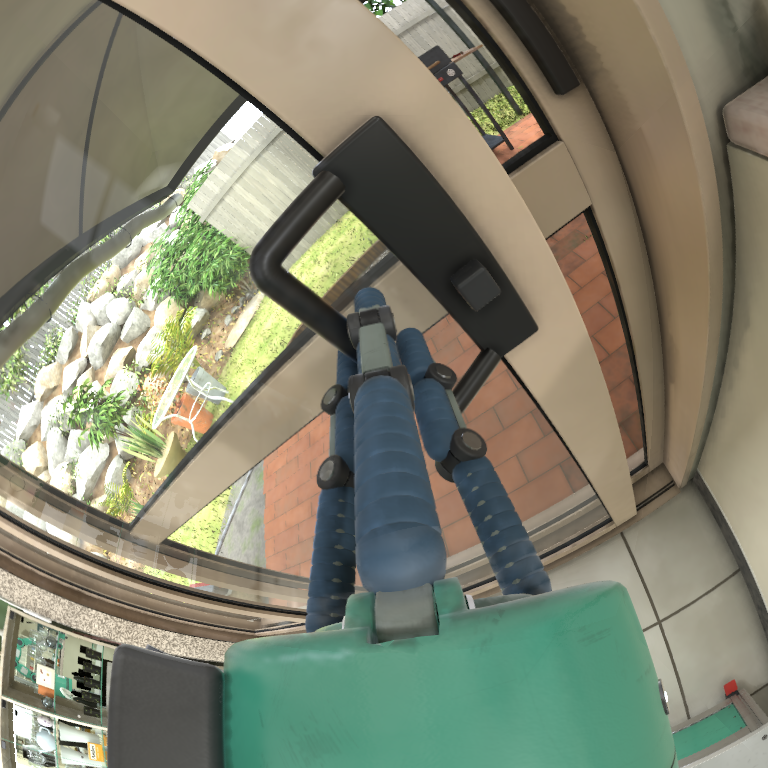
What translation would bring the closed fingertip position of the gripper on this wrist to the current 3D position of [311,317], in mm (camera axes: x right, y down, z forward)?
(-28, -8, -32)

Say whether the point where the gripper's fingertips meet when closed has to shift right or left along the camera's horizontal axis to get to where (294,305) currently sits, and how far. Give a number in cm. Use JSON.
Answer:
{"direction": "left", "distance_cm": 3.5}

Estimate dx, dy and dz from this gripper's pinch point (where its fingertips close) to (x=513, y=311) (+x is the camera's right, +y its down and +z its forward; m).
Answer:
(0.079, -0.022, 0.016)

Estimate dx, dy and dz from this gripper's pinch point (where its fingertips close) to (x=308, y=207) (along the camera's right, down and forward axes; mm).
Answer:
(-28, -50, -51)

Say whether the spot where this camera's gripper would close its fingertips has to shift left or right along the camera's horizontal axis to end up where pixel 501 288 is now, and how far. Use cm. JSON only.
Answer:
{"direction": "right", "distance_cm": 6.8}

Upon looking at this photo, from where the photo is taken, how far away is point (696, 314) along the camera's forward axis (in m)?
0.248

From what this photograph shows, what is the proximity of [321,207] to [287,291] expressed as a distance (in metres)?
0.038

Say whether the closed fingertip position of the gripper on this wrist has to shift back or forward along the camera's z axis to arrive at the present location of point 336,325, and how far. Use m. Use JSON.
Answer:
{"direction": "back", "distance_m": 0.026}

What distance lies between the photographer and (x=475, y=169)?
14.4 centimetres

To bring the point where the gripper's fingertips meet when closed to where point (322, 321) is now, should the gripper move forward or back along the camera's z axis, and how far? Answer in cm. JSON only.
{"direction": "back", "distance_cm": 3.0}

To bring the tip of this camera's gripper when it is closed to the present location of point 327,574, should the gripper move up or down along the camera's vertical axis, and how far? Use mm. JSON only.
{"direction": "down", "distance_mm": 83}

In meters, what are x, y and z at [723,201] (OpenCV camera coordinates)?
(0.271, -0.146, 0.147)

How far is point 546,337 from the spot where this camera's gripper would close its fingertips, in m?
0.131

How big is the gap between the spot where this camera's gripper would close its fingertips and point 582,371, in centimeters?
19.2

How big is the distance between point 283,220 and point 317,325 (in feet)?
0.156

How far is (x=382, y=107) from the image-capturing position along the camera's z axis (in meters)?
0.119

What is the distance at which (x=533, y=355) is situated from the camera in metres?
0.237

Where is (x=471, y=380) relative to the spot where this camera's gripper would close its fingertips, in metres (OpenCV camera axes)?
(0.056, 0.019, 0.030)

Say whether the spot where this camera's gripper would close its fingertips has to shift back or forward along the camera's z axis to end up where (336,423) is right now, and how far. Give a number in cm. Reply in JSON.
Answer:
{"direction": "back", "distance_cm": 2.9}
